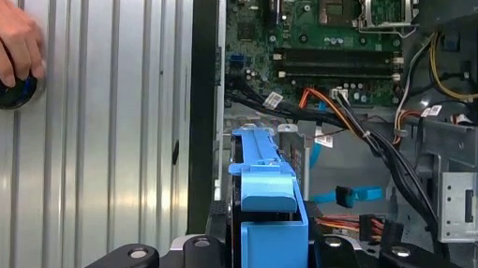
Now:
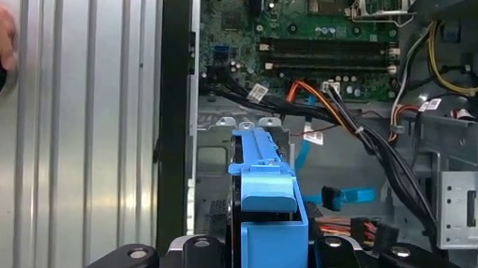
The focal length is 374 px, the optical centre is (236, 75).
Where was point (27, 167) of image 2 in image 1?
[55, 168]
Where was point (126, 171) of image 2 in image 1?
[147, 171]
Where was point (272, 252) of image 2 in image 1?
moved
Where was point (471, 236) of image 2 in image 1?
[469, 231]
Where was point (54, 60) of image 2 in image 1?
[80, 68]
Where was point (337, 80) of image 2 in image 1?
[345, 87]
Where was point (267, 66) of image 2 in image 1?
[280, 74]
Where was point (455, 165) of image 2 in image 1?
[454, 166]
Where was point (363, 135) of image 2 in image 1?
[369, 138]
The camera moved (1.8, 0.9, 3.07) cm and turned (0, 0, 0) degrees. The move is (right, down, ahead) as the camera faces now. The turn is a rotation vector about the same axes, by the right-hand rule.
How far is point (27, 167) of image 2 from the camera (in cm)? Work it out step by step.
Same point in image 1: (55, 168)
Lens distortion: small
With the camera's turn undone = (55, 168) rotated by (0, 0, 0) degrees = (55, 168)
Disparity in x = 55 - 27 = 28 px
Pixels from centre = 55 - 236 = -181 px
Depth = (focal length * move right - pixels from centre * move ahead) / disparity = (374 * 1.8 - (-181) * 3.07) / 28 = (673.2 - (-555.67)) / 28 = 1228.87 / 28 = 43.9 cm
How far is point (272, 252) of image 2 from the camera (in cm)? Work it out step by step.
Same point in image 1: it moved, so can't triangulate
Depth by eye: about 11.1 cm
